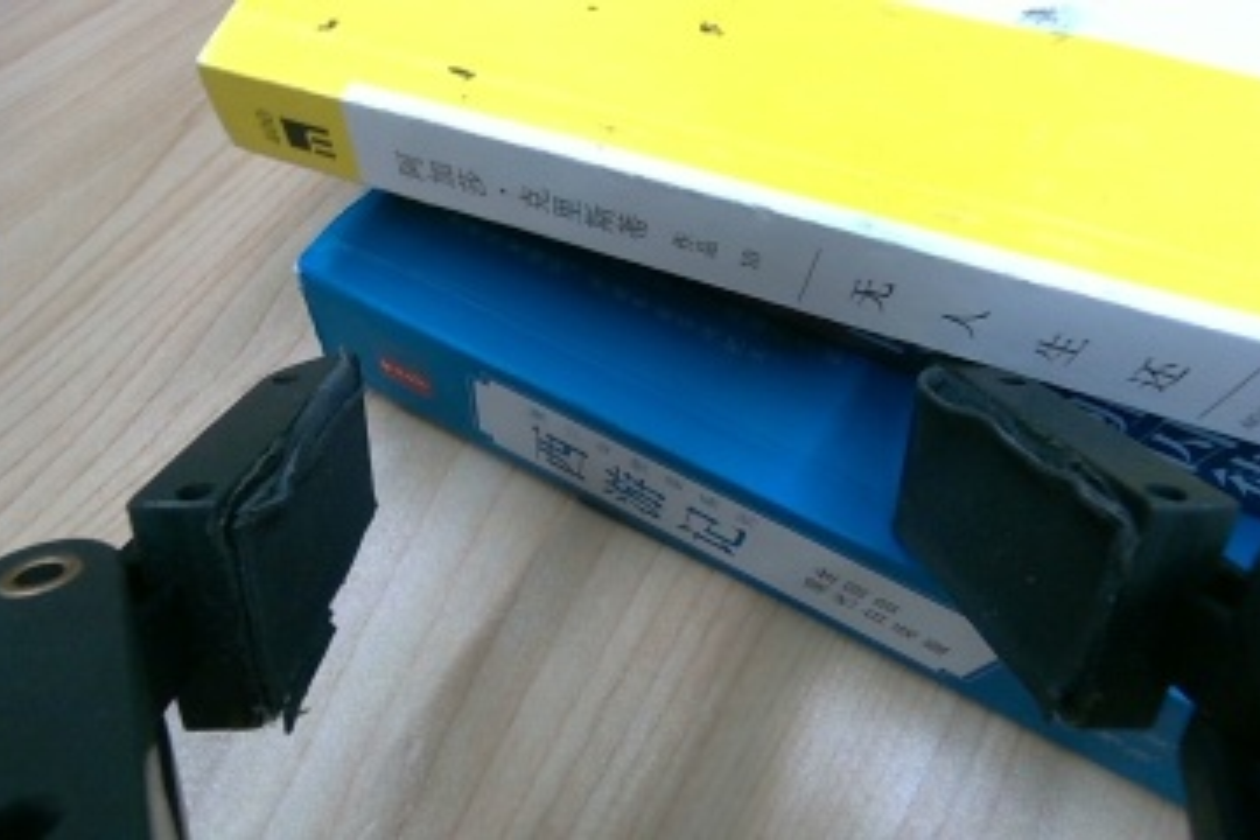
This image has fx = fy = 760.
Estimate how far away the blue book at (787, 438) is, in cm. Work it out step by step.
Real span ~ 4.1 cm
Opposite edges: (720, 570), (837, 343)
Span in the image = sqrt((837 - 720)**2 + (570 - 343)**2) = 255 px
Distance = focal length * real span / span in the image = 760 * 4.1 / 255 = 12.2 cm
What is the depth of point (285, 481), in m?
0.072
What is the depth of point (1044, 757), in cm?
11.6
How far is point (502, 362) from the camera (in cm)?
11.4
